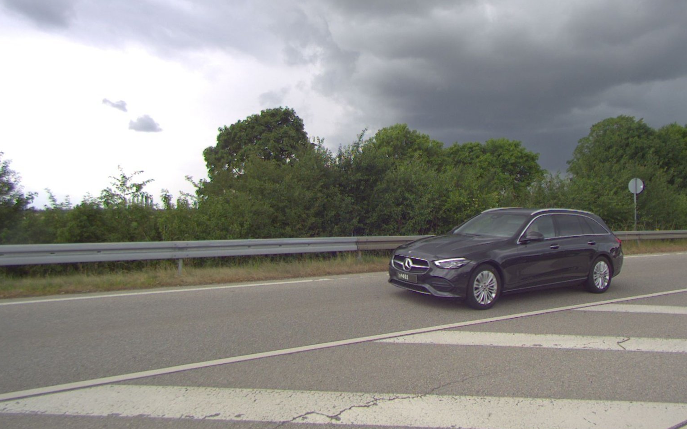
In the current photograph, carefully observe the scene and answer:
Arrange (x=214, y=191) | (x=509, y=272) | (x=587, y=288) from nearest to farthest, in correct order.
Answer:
(x=509, y=272) → (x=587, y=288) → (x=214, y=191)

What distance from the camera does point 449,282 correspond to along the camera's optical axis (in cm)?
814

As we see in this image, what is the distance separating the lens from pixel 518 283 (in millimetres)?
6809

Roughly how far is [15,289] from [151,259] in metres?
3.07

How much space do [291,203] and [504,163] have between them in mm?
36732

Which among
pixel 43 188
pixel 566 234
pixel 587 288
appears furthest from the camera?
pixel 43 188

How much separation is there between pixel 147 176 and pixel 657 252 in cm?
1562

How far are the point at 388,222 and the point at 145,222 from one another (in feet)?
20.4

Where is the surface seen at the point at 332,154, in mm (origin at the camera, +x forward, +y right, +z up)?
(12082, -285, 1564)

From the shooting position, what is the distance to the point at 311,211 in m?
11.9

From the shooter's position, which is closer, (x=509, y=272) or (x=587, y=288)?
(x=509, y=272)

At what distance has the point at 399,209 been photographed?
43.7ft

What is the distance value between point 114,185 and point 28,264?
261 cm

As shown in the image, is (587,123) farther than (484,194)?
Yes

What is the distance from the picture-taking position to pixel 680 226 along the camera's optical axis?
57.8ft

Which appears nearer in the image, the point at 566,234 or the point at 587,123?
the point at 566,234

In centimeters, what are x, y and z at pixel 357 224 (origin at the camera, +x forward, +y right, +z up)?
(1311, 43, -29)

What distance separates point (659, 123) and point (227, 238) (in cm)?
5775

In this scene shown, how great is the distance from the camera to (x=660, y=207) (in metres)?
19.1

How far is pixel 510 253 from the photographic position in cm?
676

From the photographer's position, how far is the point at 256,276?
8628 millimetres

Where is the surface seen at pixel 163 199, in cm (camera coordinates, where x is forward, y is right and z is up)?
(1153, -456, 37)

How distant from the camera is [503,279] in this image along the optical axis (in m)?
6.85
